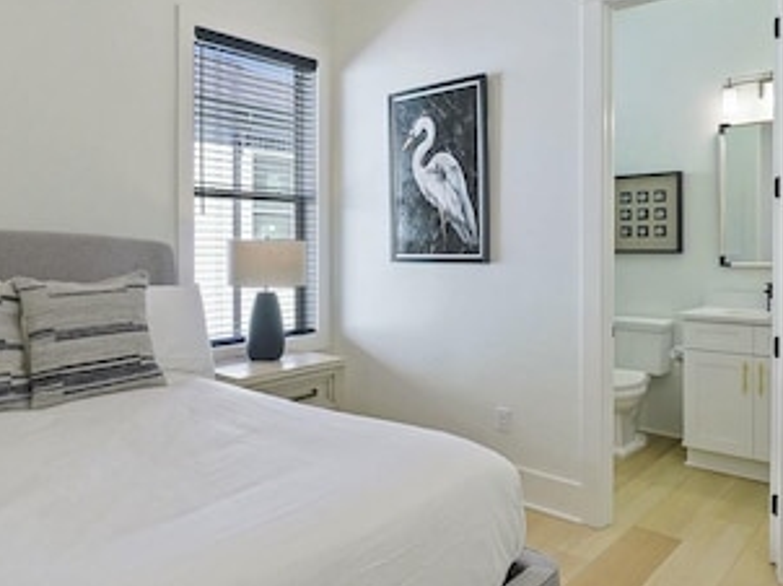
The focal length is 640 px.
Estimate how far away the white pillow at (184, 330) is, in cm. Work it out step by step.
Endpoints: (169, 285), (188, 374)
Real size ~ 36.9 cm
Apparent size = sqrt((188 - 169)**2 + (374 - 285)**2) = 91 px
Depth = focal length * real size / apparent size = 640 * 36.9 / 91 = 259.5 cm
